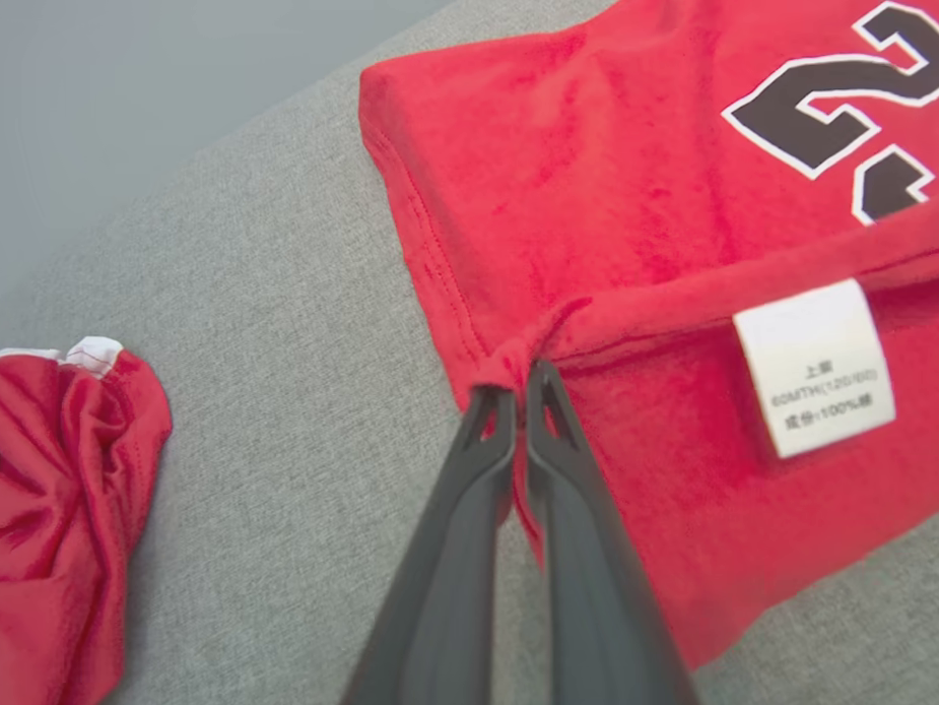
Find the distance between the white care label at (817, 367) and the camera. about 10.6 cm
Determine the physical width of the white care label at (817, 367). about 2.8 cm
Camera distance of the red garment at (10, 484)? about 16.3 cm
